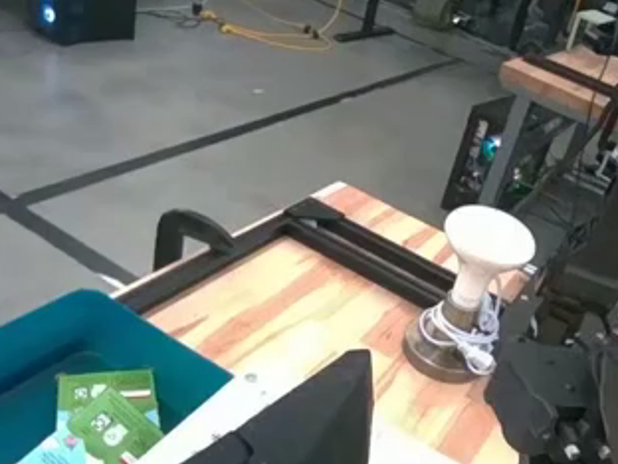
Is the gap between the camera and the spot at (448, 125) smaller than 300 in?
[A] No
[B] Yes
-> [B] Yes
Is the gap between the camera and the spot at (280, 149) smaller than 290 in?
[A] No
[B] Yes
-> [B] Yes
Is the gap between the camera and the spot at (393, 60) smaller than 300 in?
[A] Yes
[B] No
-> [A] Yes
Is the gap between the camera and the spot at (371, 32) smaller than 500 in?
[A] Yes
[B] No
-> [A] Yes
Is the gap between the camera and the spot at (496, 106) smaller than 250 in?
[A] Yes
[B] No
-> [A] Yes
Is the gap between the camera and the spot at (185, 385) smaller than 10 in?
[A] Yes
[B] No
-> [B] No
